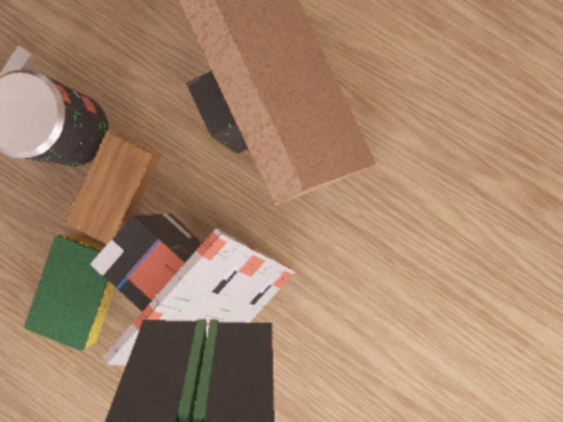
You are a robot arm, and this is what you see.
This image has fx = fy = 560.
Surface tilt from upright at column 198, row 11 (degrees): 71°
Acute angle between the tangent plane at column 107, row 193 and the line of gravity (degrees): 90°
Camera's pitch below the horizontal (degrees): 87°
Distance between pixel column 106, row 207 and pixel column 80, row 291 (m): 0.085 m
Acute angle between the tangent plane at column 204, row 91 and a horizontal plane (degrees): 0°
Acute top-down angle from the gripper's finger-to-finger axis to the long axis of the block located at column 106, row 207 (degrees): 66°
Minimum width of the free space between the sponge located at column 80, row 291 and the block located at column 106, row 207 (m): 0.007 m
